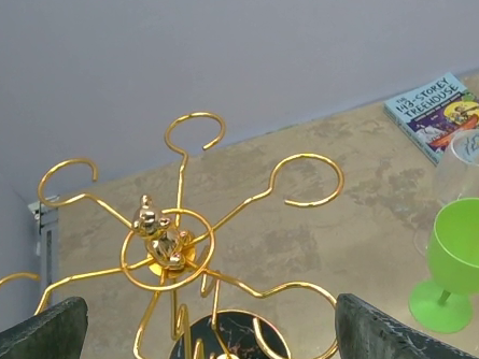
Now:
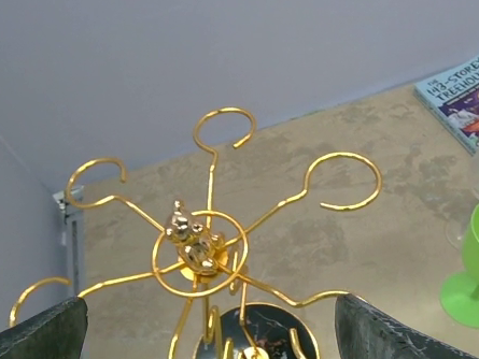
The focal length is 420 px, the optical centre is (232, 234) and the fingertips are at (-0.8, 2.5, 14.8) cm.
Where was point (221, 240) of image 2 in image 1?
[188, 236]
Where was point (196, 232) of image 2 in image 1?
[163, 226]
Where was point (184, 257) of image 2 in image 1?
[152, 252]
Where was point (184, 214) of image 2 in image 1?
[152, 208]
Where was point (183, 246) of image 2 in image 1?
[151, 240]
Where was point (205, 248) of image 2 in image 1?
[173, 244]
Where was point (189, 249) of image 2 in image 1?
[157, 244]
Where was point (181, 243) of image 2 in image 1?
[148, 236]
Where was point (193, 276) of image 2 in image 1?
[161, 272]
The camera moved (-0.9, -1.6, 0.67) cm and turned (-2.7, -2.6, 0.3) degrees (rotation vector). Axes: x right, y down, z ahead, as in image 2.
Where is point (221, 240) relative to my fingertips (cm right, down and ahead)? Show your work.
Same point in image 1: (188, 236)
Lens distortion: small
Corrected for the turn = (188, 236) rotated by (2.7, 2.6, -0.3) degrees = (207, 216)
Parallax in y = 216 − 240 = -24 px
Pixels from centre = 216 − 234 = -18 px
Depth = (focal length × move down − pixels from centre × move ahead) ÷ parallax = (420 × (-1.6) − (-18) × 0.67) ÷ (-24) = (-672 − (-12.06)) ÷ (-24) = -659.94 ÷ (-24) = 27.5 cm
Right of the camera = (x − centre x) × depth ÷ focal length = (221 − 232) × 27.5 ÷ 420 = -0.7 cm
Down from the camera = (y − centre y) × depth ÷ focal length = (240 − 234) × 27.5 ÷ 420 = 0.4 cm
Offset = (right, down, depth) − fingertips = (-0.7, 0.4, 27.5) − (-0.8, 2.5, 14.8) = (0.1, -2.1, 12.7) cm
If I closed now, would that point be between the fingertips? no
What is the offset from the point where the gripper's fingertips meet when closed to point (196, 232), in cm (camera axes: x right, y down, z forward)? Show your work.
Same point in image 1: (163, 226)
Lens distortion: small
Corrected for the turn = (163, 226) rotated by (2.7, 2.6, -0.3) degrees = (182, 207)
Parallax in y = 207 − 232 = -25 px
Pixels from centre = 207 − 234 = -27 px
Depth = (focal length × move down − pixels from centre × move ahead) ÷ parallax = (420 × (-1.6) − (-27) × 0.67) ÷ (-25) = (-672 − (-18.09)) ÷ (-25) = -653.91 ÷ (-25) = 26.2 cm
Right of the camera = (x − centre x) × depth ÷ focal length = (196 − 232) × 26.2 ÷ 420 = -2.2 cm
Down from the camera = (y − centre y) × depth ÷ focal length = (232 − 234) × 26.2 ÷ 420 = -0.1 cm
Offset = (right, down, depth) − fingertips = (-2.2, -0.1, 26.2) − (-0.8, 2.5, 14.8) = (-1.4, -2.6, 11.4) cm
If I closed now, would that point be between the fingertips? no
